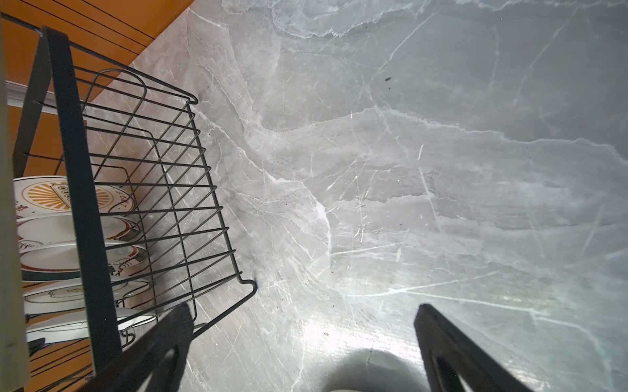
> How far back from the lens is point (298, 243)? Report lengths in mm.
245 mm
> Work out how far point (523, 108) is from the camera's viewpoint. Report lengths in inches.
5.9 in
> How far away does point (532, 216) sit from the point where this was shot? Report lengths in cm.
14.7 cm
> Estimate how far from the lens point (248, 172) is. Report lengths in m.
0.287 m
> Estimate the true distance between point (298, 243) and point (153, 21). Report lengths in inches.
19.3 in
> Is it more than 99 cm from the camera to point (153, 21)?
No
